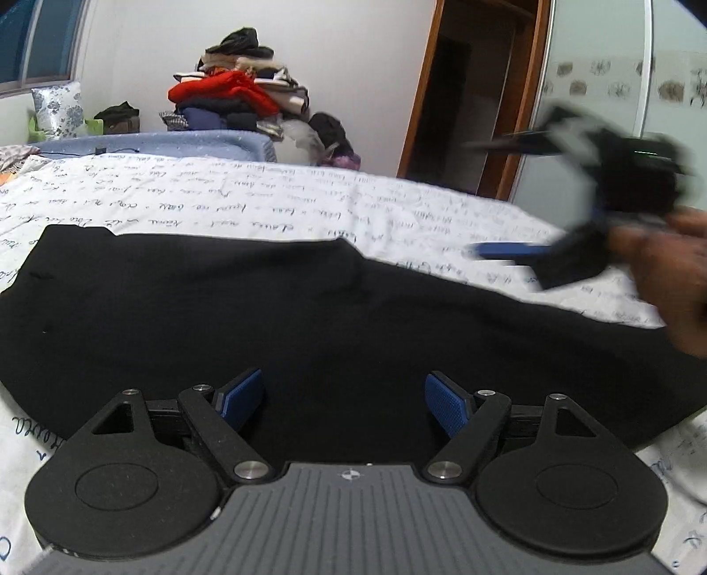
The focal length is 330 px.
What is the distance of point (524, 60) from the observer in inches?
68.83

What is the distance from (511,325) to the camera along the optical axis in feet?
0.831

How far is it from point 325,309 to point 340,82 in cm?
254.3

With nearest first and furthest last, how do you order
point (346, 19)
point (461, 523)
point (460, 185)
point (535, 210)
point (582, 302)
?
point (461, 523) < point (582, 302) < point (535, 210) < point (346, 19) < point (460, 185)

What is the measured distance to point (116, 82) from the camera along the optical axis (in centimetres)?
191.0

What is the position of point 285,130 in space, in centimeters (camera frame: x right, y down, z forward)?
(-41.9, -109.9, 192.2)

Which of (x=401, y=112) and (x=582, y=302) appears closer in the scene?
(x=582, y=302)

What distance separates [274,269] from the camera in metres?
0.248

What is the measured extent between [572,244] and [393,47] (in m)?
2.642

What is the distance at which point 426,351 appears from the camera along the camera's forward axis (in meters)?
0.212

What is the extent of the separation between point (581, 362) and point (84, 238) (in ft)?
1.464

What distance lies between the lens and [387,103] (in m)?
2.254

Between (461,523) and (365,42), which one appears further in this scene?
(365,42)

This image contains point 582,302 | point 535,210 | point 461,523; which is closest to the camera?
point 461,523

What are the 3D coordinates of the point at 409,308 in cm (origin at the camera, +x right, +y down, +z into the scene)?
(4.5, 0.7, 24.4)

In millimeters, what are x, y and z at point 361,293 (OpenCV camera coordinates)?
(9, -3, 247)

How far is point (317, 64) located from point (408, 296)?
2566 millimetres

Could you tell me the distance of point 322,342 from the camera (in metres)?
0.201

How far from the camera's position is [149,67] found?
1.902 metres

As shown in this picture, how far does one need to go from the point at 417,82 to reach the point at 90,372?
9.088 ft

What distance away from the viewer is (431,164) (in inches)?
142.14

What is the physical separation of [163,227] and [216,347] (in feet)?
0.637

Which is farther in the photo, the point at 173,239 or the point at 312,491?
the point at 173,239
